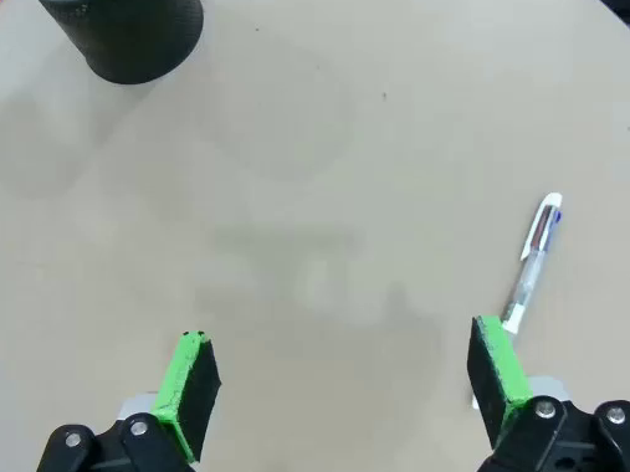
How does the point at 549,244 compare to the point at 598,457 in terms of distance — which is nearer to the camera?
the point at 598,457

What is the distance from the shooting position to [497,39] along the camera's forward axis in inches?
10.80

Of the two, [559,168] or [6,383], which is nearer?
[6,383]

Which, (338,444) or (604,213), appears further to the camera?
(604,213)

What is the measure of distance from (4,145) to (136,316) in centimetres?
14.2

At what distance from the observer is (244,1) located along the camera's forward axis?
259mm

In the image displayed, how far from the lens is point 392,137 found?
261mm

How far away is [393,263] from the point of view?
255 millimetres

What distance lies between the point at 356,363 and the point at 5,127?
265mm

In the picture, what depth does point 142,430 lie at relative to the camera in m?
0.091

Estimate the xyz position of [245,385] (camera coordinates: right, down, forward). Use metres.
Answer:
(-0.040, 0.084, 0.242)

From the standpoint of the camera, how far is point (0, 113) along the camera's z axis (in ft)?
0.779

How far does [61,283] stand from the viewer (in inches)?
9.26

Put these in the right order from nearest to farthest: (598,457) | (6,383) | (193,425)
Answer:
(598,457) < (193,425) < (6,383)

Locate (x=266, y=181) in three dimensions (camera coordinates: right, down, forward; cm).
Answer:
(-2.7, -3.0, 25.2)

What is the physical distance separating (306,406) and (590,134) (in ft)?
0.879

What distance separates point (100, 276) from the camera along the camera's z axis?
0.238 meters

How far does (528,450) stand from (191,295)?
200 millimetres

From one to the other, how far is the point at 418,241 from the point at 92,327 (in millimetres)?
197

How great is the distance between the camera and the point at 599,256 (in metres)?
0.270

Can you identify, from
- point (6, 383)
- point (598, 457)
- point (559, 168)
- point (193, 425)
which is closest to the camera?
point (598, 457)

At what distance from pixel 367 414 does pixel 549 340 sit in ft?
0.424

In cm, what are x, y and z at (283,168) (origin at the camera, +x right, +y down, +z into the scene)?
(-1.8, -3.8, 25.3)
